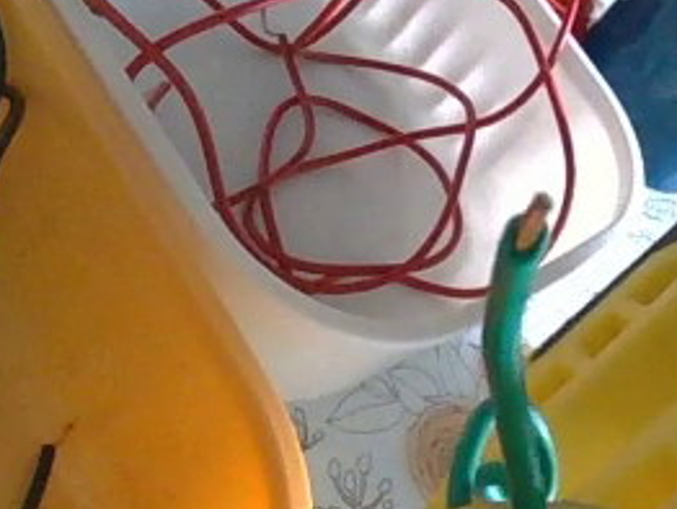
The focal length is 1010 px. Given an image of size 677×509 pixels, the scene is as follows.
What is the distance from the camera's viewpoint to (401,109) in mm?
363

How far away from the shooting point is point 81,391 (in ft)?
0.818

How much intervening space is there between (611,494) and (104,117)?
155 mm

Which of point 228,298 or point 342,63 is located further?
point 342,63

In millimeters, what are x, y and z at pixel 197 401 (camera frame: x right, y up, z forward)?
(-28, -30, 219)

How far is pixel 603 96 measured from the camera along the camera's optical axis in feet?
1.045

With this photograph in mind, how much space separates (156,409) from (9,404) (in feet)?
0.133

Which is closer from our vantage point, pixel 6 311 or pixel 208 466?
pixel 208 466

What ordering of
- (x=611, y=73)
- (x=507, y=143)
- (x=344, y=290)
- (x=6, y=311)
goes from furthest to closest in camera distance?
(x=611, y=73) → (x=507, y=143) → (x=344, y=290) → (x=6, y=311)

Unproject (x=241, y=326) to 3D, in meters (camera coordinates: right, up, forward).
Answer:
(-0.020, -0.016, 0.229)

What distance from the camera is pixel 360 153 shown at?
0.335 meters

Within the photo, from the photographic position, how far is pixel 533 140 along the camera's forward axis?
338 mm

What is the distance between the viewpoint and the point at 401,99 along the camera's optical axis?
36.5cm

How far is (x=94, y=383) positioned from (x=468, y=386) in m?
0.122

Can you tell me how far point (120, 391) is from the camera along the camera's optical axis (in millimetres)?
239

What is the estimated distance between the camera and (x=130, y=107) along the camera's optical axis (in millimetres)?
229

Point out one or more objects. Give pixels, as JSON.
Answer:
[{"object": "green cable", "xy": [515, 319]}]

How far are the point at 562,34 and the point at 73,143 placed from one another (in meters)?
0.165
